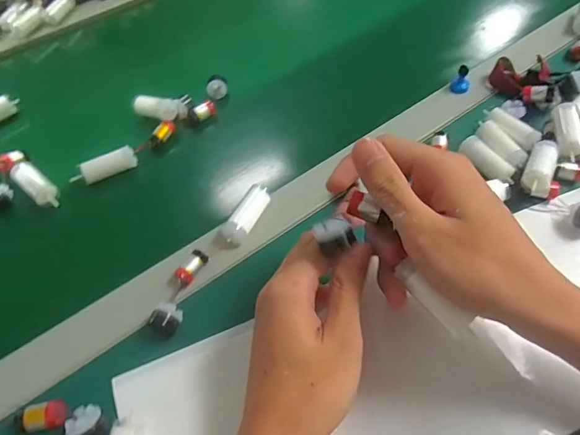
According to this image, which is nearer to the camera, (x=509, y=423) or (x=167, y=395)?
(x=509, y=423)

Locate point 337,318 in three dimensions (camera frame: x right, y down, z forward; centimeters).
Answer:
(2.6, 5.6, 24.1)

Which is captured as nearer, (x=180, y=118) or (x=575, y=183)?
(x=575, y=183)

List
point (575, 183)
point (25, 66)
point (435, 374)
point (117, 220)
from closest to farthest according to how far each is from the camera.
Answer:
1. point (435, 374)
2. point (575, 183)
3. point (117, 220)
4. point (25, 66)

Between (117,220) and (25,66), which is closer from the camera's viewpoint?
(117,220)

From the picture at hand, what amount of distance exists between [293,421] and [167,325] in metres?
0.13

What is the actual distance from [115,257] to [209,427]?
0.24 meters

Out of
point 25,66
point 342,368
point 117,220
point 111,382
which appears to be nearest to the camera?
point 342,368

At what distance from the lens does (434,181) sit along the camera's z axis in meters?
0.24

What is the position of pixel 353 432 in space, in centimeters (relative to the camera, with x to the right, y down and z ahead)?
(3.9, 13.2, 26.9)

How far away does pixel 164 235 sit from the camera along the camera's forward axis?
464mm

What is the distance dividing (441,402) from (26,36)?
630mm

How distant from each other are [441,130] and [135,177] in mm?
301

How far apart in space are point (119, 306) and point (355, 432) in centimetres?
19.1

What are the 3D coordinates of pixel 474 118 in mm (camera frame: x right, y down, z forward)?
(179, -96, 424)

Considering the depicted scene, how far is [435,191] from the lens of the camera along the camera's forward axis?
0.776 feet

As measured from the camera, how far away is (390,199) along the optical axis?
0.23 metres

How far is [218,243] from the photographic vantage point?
35.7cm

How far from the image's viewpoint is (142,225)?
0.45 m

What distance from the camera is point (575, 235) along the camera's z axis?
1.149 feet

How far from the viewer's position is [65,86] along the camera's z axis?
0.68 m

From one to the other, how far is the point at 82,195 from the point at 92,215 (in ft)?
0.07

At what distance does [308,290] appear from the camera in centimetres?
24.6
